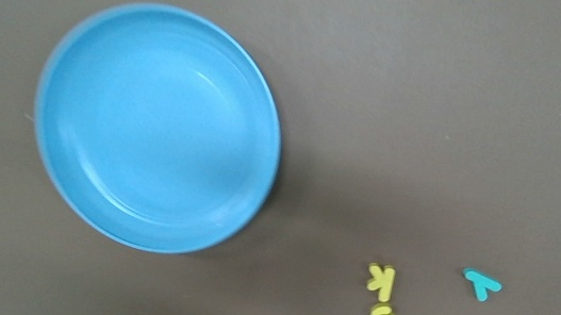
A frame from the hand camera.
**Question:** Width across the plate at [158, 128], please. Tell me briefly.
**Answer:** The plate at [158, 128] has a width of 8 inches.

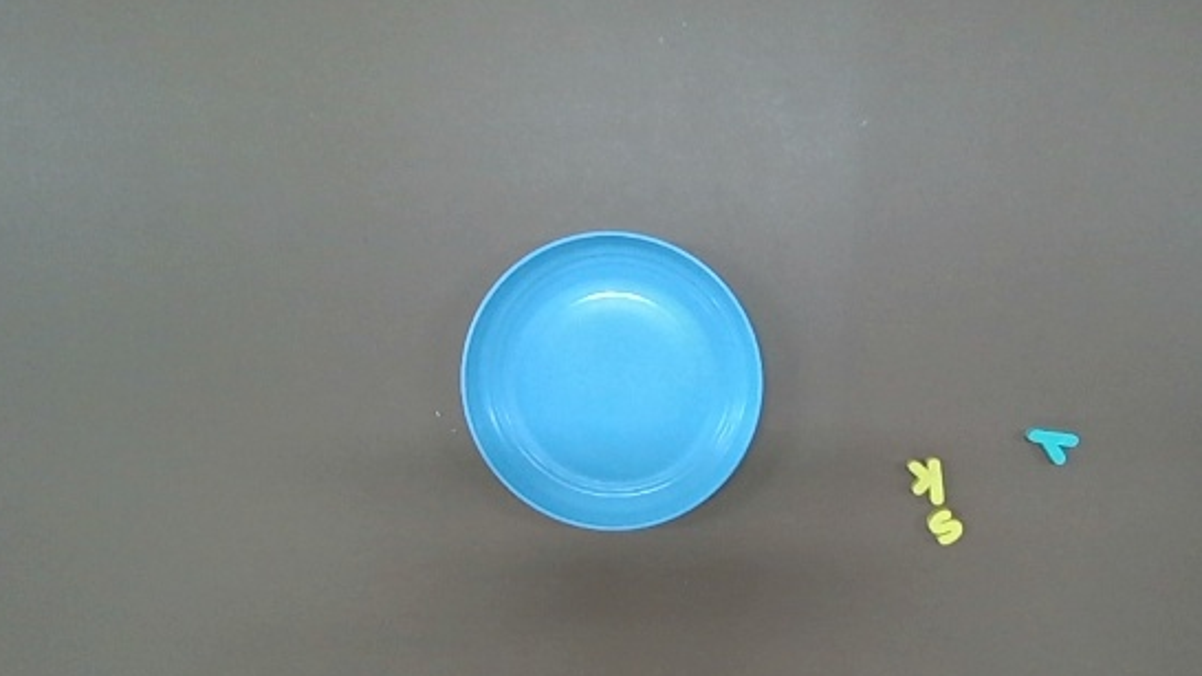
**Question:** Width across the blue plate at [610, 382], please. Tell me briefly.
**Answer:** The blue plate at [610, 382] has a width of 8 inches.

